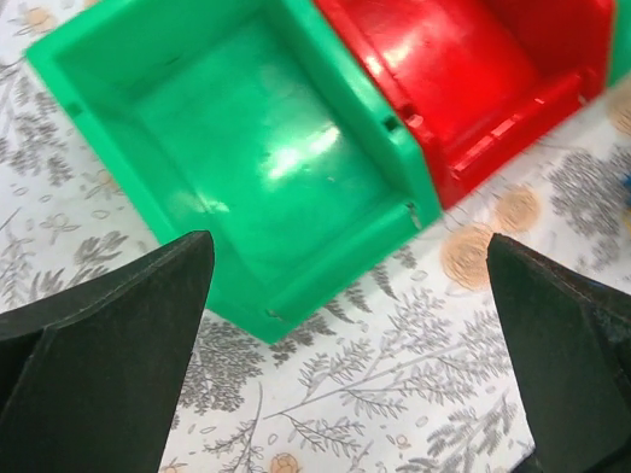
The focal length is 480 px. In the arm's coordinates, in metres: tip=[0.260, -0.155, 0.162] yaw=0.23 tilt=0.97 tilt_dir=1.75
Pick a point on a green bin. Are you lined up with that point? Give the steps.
Green bin: at (239, 126)
Spot straight below the gripper: (337, 238)
Error right in the picture: about -0.059 m
Error up in the picture: about 0.066 m
Picture right, in the arm's axes = (cos(yaw), sin(yaw)) = (cos(0.23), sin(0.23)) = (0.974, 0.228)
Picture up, in the arm's axes = (-sin(yaw), cos(yaw)) = (-0.228, 0.974)
Move = error right * picture right + error up * picture up = -0.059 * (0.974, 0.228) + 0.066 * (-0.228, 0.974) = (-0.073, 0.051) m
New position = tip + move = (0.260, -0.155) + (-0.073, 0.051) = (0.187, -0.104) m
Distance to move = sqrt((-0.073)^2 + 0.051^2) = 0.089 m
Lined up (within 0.02 m)? 0.089 >= 0.02, so no
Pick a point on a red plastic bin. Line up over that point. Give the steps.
Red plastic bin: at (475, 15)
Spot straight below the gripper: (337, 238)
Error right in the picture: about 0.088 m
Error up in the picture: about 0.142 m
Picture right, in the arm's axes = (cos(yaw), sin(yaw)) = (cos(0.23), sin(0.23)) = (0.974, 0.228)
Picture up, in the arm's axes = (-sin(yaw), cos(yaw)) = (-0.228, 0.974)
Move = error right * picture right + error up * picture up = 0.088 * (0.974, 0.228) + 0.142 * (-0.228, 0.974) = (0.053, 0.158) m
New position = tip + move = (0.260, -0.155) + (0.053, 0.158) = (0.313, 0.003) m
Distance to move = sqrt(0.053^2 + 0.158^2) = 0.167 m
Lined up already (within 0.02 m)? 0.167 >= 0.02, so no
